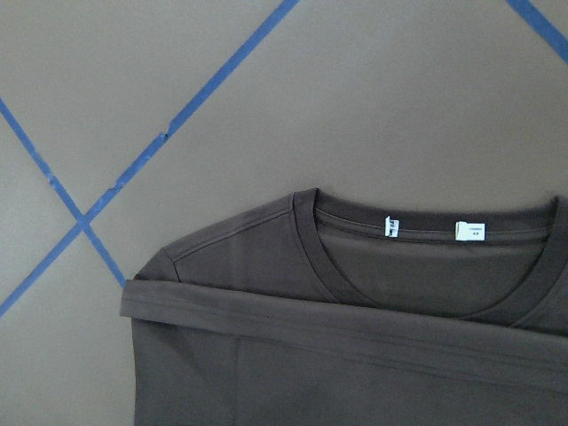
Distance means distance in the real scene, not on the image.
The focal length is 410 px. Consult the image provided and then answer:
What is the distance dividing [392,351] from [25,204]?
38.7 cm

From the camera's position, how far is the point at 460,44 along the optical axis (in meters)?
0.29

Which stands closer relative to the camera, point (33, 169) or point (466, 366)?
point (466, 366)

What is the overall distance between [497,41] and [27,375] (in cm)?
53.8

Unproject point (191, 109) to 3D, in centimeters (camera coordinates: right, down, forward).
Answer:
(-8.2, -9.0, 36.0)

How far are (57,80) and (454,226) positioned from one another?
39.1 centimetres

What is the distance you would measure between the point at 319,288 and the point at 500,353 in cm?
13.4

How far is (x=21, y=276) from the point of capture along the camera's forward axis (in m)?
0.43

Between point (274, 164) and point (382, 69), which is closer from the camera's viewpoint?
point (382, 69)

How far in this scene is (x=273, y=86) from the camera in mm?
336

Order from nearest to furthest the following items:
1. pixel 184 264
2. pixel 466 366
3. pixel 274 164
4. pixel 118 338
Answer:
pixel 466 366 → pixel 274 164 → pixel 184 264 → pixel 118 338

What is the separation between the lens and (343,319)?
31.5 cm

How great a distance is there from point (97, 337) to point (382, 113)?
1.117 feet

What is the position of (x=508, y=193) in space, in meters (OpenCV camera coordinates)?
(0.157, -0.012, 0.287)

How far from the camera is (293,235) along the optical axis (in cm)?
33.5

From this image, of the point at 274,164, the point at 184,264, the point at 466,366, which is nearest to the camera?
the point at 466,366

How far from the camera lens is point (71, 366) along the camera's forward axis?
41.8 centimetres

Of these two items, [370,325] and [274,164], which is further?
[274,164]

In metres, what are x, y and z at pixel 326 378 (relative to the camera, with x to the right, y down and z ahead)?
(0.033, 0.133, 0.327)

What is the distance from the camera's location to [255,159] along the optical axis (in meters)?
0.34

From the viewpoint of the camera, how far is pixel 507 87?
0.931ft

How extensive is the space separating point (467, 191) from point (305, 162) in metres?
0.12

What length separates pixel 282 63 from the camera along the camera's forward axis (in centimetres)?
33.3
